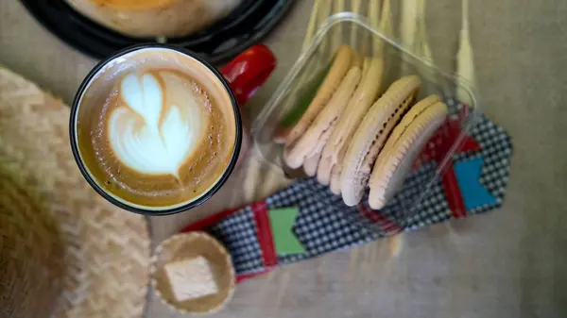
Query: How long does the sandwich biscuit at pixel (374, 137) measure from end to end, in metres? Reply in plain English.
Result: My estimate is 0.067 m.
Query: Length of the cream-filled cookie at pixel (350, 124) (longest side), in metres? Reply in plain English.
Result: It's 0.066 m long.
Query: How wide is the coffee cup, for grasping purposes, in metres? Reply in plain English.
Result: 0.082 m
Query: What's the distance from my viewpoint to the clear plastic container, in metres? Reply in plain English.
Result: 0.441 m.
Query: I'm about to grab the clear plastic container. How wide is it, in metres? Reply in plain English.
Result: Probably around 0.096 m.
